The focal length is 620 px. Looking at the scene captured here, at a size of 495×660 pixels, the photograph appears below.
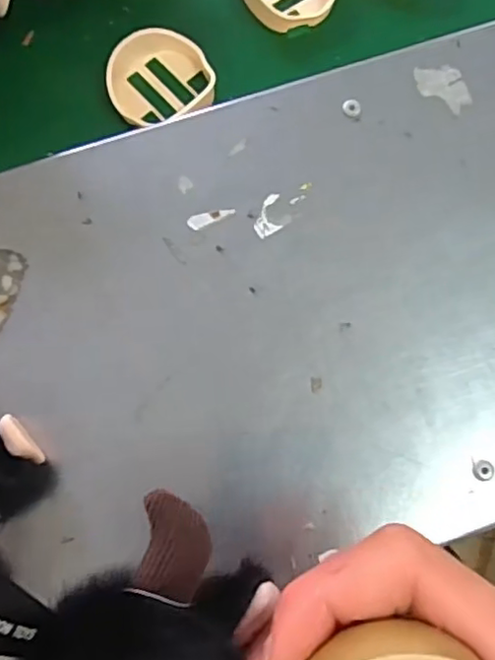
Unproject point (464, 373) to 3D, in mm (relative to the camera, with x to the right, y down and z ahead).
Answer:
(104, 21, 293)

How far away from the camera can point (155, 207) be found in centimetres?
30.9

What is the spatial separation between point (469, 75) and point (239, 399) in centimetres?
21.0

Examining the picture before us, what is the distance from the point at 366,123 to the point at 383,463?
0.173 metres

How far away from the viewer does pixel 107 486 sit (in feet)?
0.917

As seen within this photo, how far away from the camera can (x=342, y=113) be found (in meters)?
0.319

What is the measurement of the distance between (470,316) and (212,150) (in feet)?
0.507

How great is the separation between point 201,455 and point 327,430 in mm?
59

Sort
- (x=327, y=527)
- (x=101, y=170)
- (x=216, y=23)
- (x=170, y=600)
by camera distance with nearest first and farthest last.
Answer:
(x=170, y=600), (x=327, y=527), (x=101, y=170), (x=216, y=23)

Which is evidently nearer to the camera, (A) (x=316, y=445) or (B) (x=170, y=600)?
(B) (x=170, y=600)

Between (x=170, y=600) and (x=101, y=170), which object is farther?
(x=101, y=170)

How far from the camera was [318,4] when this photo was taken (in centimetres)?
35.7

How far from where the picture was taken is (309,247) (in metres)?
0.303

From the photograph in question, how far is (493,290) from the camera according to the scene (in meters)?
0.299

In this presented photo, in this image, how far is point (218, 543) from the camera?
27.7cm

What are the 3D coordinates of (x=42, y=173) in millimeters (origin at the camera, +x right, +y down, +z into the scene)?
(-105, -80, 315)

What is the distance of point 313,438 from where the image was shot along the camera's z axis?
28.6cm

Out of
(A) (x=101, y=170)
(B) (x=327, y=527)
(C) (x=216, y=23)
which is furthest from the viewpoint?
(C) (x=216, y=23)

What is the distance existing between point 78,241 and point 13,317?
4.8 centimetres

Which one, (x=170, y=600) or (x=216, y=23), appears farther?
(x=216, y=23)

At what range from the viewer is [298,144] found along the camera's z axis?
31.6 centimetres

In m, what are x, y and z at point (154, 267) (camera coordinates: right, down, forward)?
(-0.045, -0.031, 0.301)

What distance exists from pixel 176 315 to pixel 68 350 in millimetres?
53
